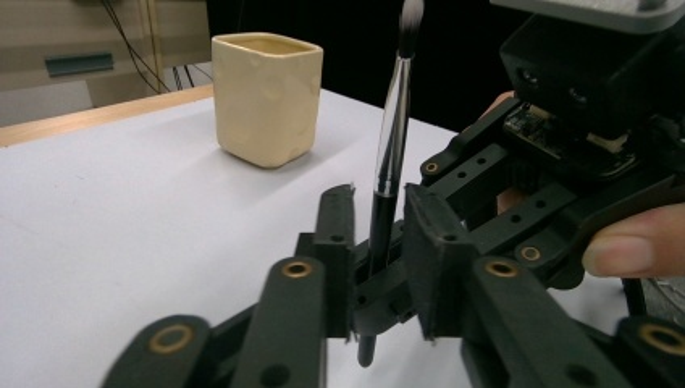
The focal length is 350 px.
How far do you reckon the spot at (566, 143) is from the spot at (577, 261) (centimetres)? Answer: Roughly 4.2 centimetres in a straight line.
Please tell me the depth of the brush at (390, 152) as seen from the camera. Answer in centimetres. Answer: That's 9.1 centimetres.
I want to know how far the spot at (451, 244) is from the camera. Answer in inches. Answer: The camera is 2.9 inches from the spot at (451, 244).
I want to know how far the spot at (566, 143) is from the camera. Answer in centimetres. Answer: Maybe 12.5 centimetres.
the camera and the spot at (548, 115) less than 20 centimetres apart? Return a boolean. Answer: True
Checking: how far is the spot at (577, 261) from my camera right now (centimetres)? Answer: I'd estimate 11.5 centimetres.
